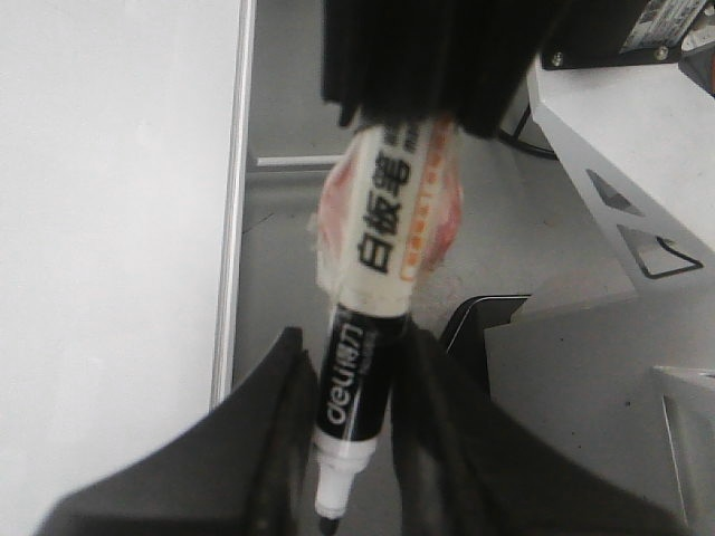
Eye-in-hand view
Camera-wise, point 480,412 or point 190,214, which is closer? point 480,412
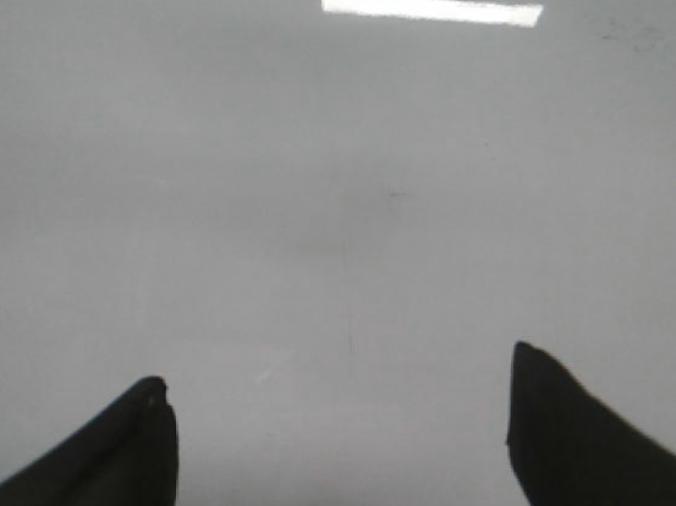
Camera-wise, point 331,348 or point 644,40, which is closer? point 644,40
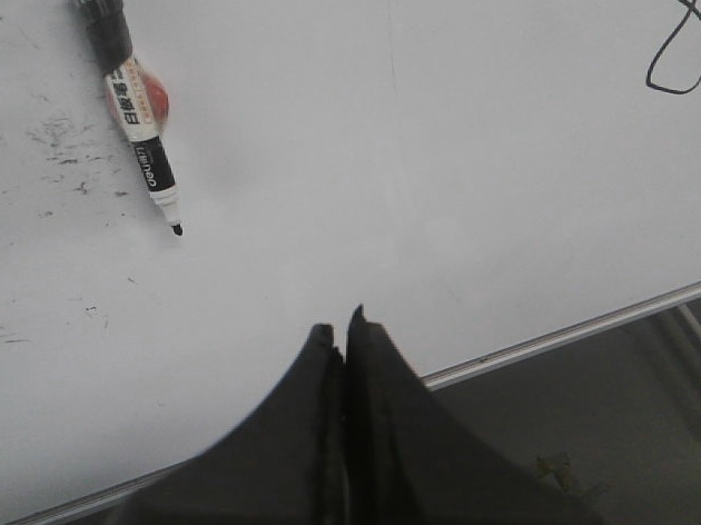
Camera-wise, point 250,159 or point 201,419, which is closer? point 250,159
